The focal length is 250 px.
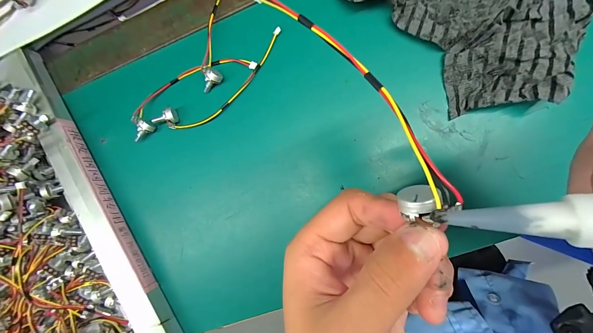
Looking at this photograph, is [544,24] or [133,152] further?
[133,152]

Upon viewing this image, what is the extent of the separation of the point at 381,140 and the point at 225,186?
0.539 ft

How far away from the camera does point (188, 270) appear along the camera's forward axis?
0.265 metres

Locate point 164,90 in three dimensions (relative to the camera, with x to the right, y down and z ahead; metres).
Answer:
(-0.142, -0.082, 0.270)

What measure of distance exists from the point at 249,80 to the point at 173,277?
224 millimetres

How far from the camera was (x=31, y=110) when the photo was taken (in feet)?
0.859

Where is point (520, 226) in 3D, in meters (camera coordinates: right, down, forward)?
(0.066, 0.018, 0.074)

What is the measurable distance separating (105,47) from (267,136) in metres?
0.221

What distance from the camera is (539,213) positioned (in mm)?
72

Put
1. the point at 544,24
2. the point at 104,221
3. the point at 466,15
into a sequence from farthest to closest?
the point at 104,221 → the point at 466,15 → the point at 544,24

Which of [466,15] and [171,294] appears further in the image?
[171,294]

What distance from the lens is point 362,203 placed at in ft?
0.404

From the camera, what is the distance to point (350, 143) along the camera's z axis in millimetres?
244

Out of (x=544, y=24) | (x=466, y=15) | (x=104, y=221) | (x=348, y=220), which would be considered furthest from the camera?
(x=104, y=221)

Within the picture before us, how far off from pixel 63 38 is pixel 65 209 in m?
0.219

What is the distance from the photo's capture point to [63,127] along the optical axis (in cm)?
27.0

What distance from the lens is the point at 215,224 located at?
260 millimetres

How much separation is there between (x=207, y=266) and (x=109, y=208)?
0.120 metres

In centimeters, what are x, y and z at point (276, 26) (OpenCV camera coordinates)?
(-2.1, -14.2, 25.5)

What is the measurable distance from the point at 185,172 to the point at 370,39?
23.3 cm

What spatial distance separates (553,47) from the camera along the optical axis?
0.191m

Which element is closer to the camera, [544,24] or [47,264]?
[544,24]

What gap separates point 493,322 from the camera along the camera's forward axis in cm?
25.1
